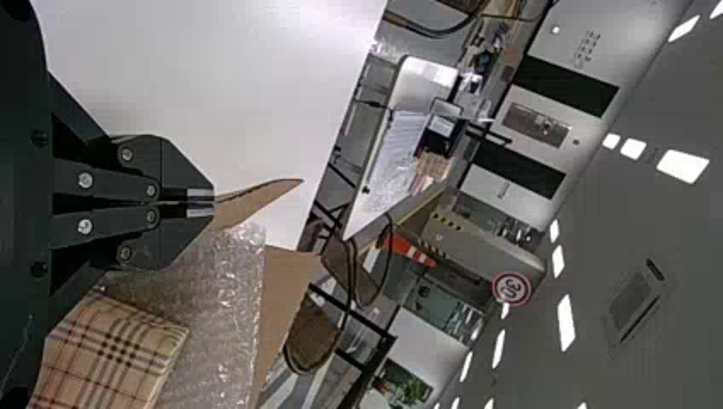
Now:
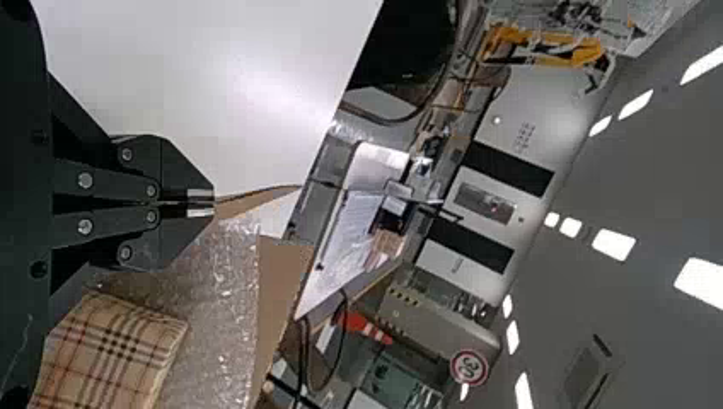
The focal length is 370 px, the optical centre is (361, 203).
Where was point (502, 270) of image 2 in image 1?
[550, 195]
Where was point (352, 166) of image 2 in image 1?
[397, 83]
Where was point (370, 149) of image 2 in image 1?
[417, 63]
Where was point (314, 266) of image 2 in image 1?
[360, 190]
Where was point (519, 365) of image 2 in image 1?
[563, 287]
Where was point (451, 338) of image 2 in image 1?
[494, 261]
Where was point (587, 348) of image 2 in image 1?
[638, 273]
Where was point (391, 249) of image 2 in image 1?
[437, 172]
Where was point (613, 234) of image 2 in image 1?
[682, 155]
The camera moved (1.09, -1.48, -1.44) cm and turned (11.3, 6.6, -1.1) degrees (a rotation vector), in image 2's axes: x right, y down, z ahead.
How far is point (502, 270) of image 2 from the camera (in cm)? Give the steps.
In image 1: (550, 195)
Lens distortion: small
Corrected for the turn = (550, 195) rotated by (-11.3, -6.6, 1.1) degrees = (501, 270)
Parallax in x = 501 − 502 = -1 px, too small to triangulate
Depth ≈ 995.4 cm
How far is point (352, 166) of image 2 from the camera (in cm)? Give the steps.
In image 1: (397, 83)
Lens distortion: small
Corrected for the turn = (397, 83) rotated by (-11.3, -6.6, 1.1) degrees = (355, 160)
Parallax in y = 160 − 166 = -6 px, too small to triangulate
Depth ≈ 104.4 cm
